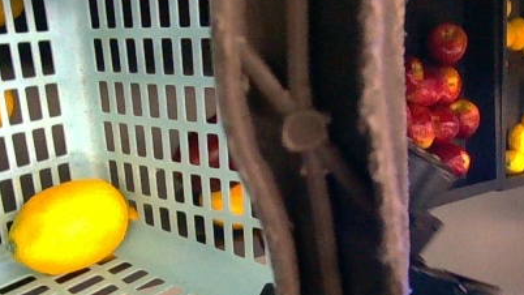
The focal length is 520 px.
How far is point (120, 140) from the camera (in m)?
0.347
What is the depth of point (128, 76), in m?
0.325
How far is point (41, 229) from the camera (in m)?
0.316
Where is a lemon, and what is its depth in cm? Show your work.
Position in the image: (68, 225)
Opposite edges: (12, 249), (128, 204)
Size in pixels = √((128 − 12)² + (249 − 204)²) = 124 px
True size ≈ 7.5 cm
Depth = focal length × true size ÷ size in pixels = 520 × 7.5 ÷ 124 = 31.5 cm
